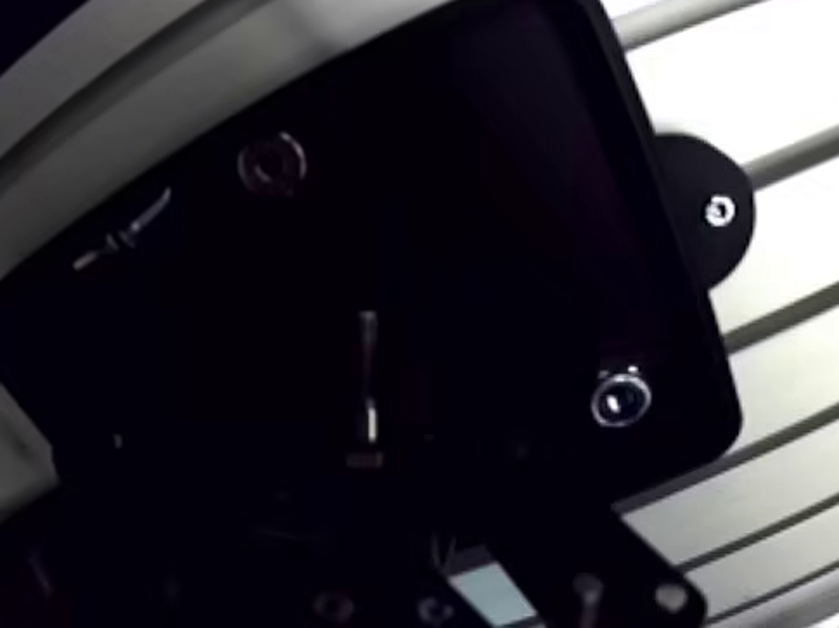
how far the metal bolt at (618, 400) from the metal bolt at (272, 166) approx. 11.4cm
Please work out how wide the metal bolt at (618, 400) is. approx. 1.7cm
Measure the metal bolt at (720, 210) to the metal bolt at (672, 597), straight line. approx. 10.8cm
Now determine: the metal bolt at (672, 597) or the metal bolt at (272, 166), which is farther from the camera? the metal bolt at (272, 166)
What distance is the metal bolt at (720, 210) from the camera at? approx. 16.4cm
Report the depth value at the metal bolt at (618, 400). approx. 18.8cm
